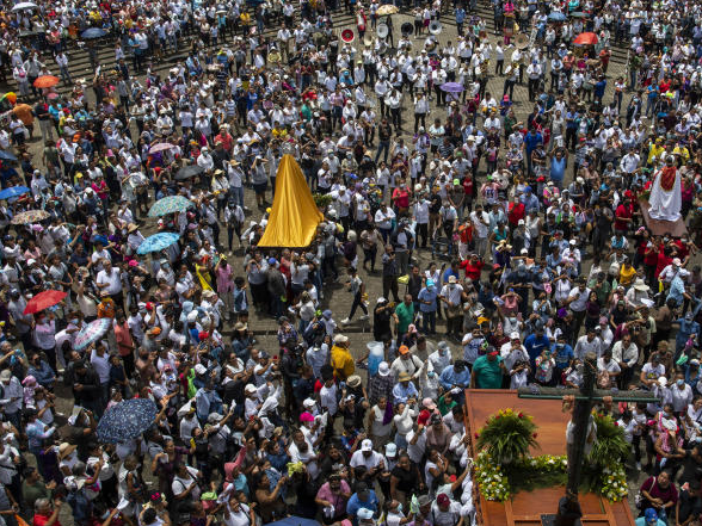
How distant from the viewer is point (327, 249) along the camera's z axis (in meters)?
16.8

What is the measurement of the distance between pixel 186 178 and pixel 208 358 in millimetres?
7142

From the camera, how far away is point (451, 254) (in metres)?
17.4

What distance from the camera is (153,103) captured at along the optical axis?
22.8 m

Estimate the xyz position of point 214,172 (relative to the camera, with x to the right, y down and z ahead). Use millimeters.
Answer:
(-3276, -2209, 19626)

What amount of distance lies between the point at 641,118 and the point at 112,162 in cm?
1528

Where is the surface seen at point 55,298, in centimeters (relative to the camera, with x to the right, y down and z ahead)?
(-486, 58, 1380)

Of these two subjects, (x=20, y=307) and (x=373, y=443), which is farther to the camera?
(x=20, y=307)

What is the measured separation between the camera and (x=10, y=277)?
50.8 ft

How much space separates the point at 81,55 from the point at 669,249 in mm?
23467

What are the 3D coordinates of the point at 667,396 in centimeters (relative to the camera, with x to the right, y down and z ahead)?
(468, 198, 1138)

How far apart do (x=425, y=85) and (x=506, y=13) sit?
9.94 m

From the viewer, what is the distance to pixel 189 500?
1008cm

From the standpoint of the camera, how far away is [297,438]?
34.3 ft

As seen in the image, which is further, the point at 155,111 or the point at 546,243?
the point at 155,111

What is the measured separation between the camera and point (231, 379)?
1199 centimetres

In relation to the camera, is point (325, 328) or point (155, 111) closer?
point (325, 328)

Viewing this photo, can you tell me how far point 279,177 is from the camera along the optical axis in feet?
53.6

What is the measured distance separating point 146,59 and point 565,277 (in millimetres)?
20508

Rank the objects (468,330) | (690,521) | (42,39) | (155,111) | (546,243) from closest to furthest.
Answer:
(690,521) → (468,330) → (546,243) → (155,111) → (42,39)

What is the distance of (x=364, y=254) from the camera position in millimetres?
17809

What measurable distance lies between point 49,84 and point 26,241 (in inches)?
337

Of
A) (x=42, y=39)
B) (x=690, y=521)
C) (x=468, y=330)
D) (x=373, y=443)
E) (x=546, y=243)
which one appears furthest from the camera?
(x=42, y=39)
